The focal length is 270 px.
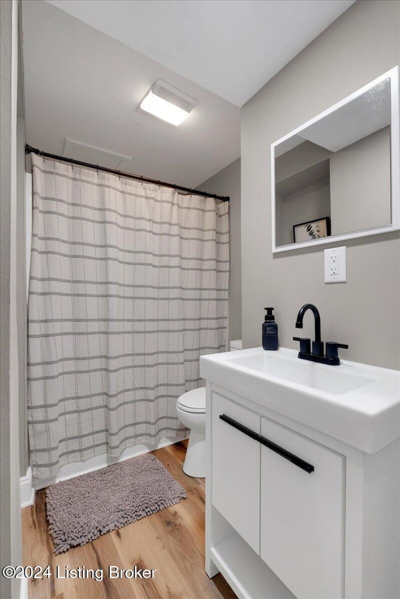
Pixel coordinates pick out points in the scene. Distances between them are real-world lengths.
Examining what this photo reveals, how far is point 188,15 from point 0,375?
1478 mm

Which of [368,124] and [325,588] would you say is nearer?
[325,588]

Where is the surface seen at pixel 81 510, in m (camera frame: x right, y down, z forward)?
(-0.67, 1.19, 1.52)

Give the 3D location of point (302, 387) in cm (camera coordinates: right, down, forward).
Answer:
(28, 24, 74)

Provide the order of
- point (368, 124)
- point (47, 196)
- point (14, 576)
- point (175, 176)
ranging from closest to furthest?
point (14, 576)
point (368, 124)
point (47, 196)
point (175, 176)

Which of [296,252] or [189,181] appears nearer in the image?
[296,252]

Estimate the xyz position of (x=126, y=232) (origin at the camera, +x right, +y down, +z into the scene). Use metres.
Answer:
(-0.55, -0.51, 2.03)

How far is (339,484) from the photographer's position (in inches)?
26.4

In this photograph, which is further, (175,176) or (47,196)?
(175,176)

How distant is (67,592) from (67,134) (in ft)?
8.65

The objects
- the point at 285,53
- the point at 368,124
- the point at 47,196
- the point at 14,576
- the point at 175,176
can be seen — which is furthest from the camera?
the point at 175,176

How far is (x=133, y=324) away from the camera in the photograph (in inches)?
80.8

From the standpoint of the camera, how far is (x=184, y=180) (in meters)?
2.85

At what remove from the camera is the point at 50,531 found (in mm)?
1385

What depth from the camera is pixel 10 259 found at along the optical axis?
0.64m

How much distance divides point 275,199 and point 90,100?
1.34 m

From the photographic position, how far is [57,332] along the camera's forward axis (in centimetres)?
176

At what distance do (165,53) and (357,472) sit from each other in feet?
5.82

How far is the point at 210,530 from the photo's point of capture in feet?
3.74

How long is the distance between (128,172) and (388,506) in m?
2.86

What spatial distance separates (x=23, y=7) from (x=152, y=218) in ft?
4.02

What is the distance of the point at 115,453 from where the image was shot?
193cm

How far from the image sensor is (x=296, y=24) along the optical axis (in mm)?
1129
